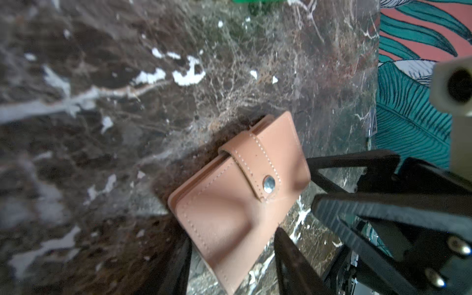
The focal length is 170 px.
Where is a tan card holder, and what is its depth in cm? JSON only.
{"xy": [230, 206], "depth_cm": 9.1}
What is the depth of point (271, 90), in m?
0.145
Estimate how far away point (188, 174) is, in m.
0.099
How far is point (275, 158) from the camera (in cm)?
11.1
